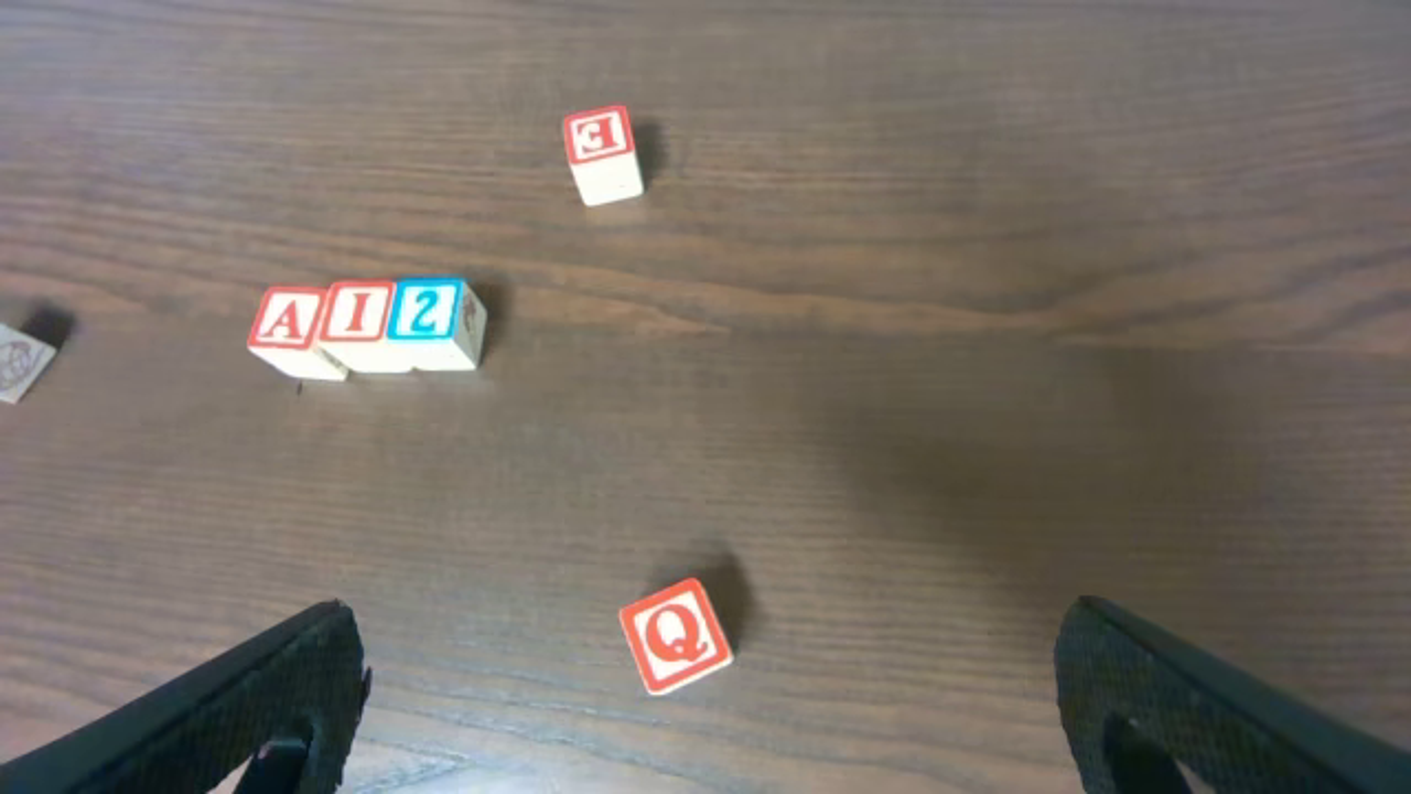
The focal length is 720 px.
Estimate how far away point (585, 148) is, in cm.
32.4
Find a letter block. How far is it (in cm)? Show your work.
Pixel: (281, 340)
Edges: (296, 287), (296, 376)
Apparent size = 376 - 287 = 89 px
True size ≈ 3.9 cm
Distance = focal length × true size / apparent size = 720 × 3.9 / 89 = 31.6 cm
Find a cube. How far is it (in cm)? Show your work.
Pixel: (600, 144)
Edges: (592, 111), (612, 200)
Apparent size = √((612 - 592)² + (200 - 111)²) = 91 px
True size ≈ 4.0 cm
Distance = focal length × true size / apparent size = 720 × 4.0 / 91 = 31.6 cm
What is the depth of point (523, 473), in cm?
30.0
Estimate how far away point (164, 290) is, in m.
0.353
